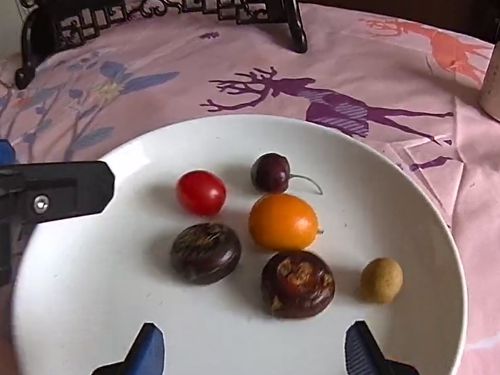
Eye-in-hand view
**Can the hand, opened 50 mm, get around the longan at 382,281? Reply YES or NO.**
YES.

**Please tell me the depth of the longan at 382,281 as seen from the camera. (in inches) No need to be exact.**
8 in.

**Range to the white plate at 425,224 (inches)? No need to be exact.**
9 in.

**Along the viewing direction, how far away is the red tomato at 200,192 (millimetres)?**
241 mm.

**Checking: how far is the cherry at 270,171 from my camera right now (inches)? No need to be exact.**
10 in.

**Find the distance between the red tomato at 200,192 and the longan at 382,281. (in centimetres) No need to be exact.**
12 cm.

